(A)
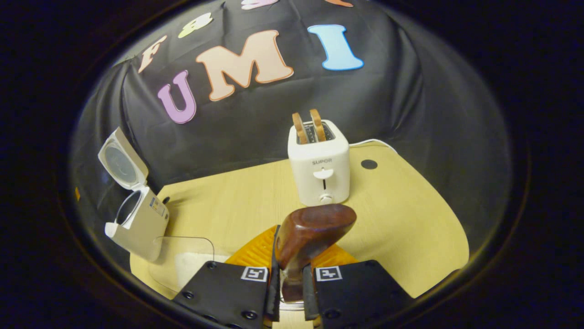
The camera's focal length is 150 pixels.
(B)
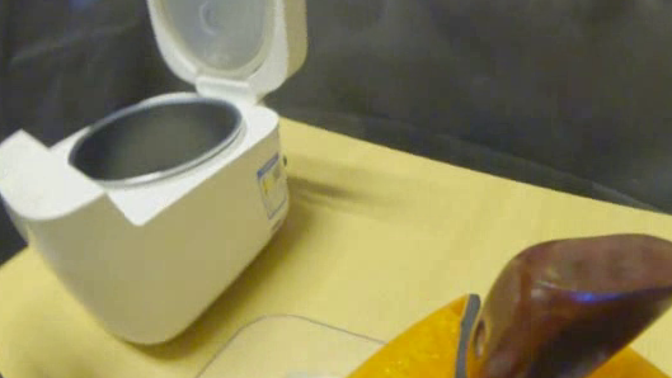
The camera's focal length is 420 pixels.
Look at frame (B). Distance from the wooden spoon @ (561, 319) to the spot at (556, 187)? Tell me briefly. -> ~71.3 centimeters
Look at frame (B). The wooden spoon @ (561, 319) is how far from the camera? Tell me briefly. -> Looks like 5.6 centimeters.
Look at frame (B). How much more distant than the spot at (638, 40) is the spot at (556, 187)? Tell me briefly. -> Around 22.0 centimeters, I think.
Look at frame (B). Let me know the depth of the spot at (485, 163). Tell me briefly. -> 74.4 centimeters, roughly.
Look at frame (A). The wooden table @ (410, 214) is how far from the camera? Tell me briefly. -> 25.6 centimeters or so.
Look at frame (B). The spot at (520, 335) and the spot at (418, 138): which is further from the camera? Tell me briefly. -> The farther one is the spot at (418, 138).
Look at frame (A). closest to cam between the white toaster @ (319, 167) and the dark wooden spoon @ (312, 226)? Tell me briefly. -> The closer one is the dark wooden spoon.
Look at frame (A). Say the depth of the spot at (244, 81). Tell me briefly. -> I'd say 48.9 centimeters.
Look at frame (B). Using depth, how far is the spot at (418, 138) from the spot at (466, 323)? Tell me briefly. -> About 73.2 centimeters, straight-line.
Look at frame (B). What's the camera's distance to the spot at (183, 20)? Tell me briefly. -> It's roughly 43.6 centimeters from the lens.
